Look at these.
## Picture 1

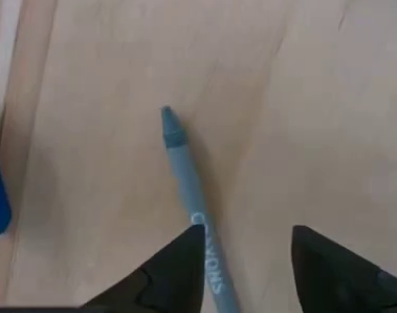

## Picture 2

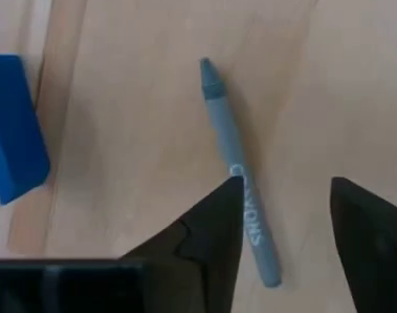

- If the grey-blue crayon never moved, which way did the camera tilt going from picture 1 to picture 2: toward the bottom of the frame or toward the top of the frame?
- toward the bottom of the frame
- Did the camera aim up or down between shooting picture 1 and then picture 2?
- down
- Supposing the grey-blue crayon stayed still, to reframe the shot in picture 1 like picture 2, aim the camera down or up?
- down
